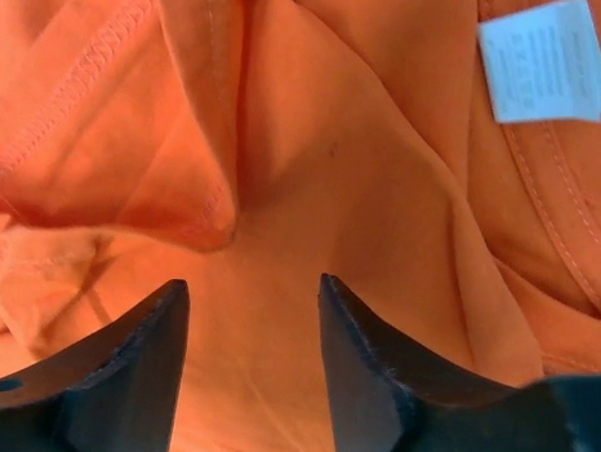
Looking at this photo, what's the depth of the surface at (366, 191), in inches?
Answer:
approx. 5.6 in
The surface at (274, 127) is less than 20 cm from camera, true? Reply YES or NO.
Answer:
YES
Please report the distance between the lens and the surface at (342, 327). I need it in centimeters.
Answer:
approx. 10.8 cm
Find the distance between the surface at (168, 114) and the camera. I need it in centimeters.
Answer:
approx. 15.0 cm
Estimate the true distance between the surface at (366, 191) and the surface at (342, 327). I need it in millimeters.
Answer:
approx. 47 mm
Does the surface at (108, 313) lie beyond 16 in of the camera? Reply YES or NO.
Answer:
NO
